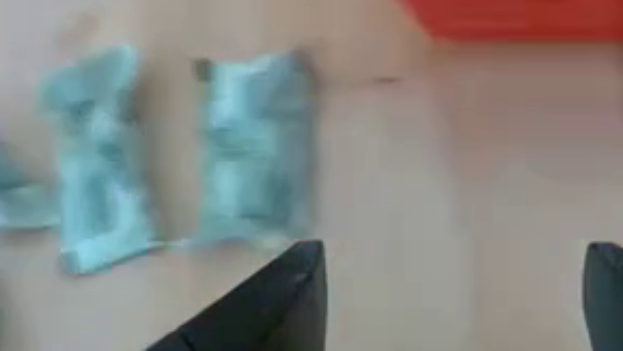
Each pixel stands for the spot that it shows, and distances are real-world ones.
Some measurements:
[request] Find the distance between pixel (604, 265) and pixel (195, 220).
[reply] 11.5 cm.
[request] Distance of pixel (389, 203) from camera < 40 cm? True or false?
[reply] True.
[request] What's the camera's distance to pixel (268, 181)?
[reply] 17.8 cm.
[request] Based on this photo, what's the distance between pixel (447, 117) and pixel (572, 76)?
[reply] 3.4 cm.
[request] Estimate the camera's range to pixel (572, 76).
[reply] 17.2 cm.
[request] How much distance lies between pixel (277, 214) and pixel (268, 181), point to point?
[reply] 0.8 cm.
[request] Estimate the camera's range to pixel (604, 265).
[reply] 9.3 cm.
